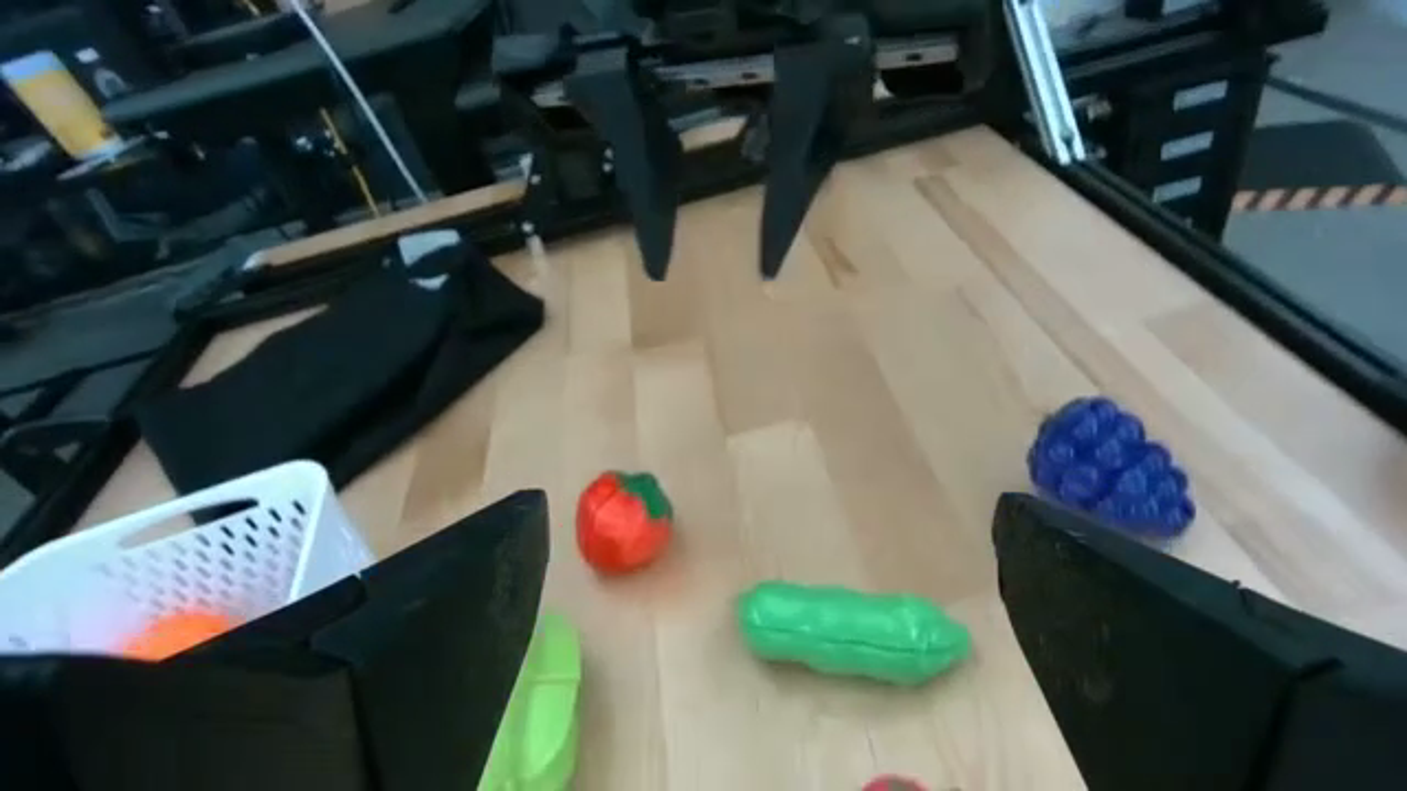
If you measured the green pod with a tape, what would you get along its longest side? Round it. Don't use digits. Nine centimetres
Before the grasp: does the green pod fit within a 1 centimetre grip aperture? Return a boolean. False
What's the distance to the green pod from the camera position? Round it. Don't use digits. Twenty-six centimetres
